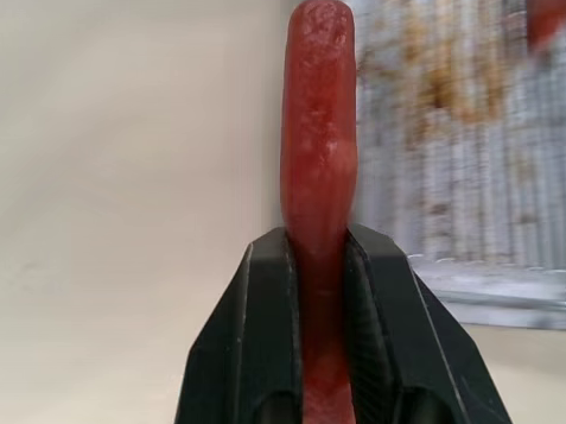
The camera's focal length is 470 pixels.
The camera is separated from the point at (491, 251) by 186 millimeters.
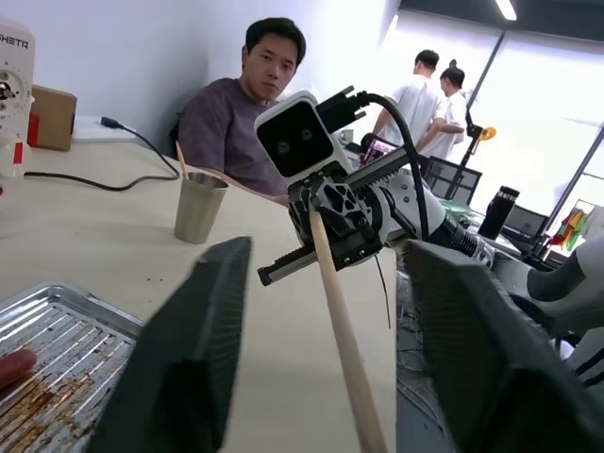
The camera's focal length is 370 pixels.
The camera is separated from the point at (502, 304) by 68 millimeters.
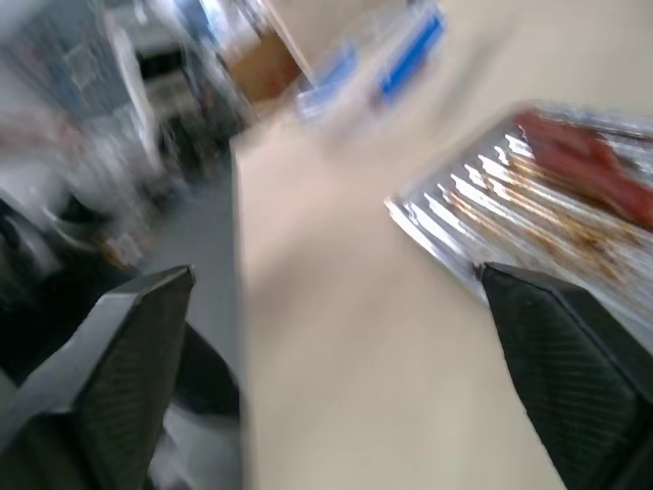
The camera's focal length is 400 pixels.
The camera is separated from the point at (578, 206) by 237 millimeters.
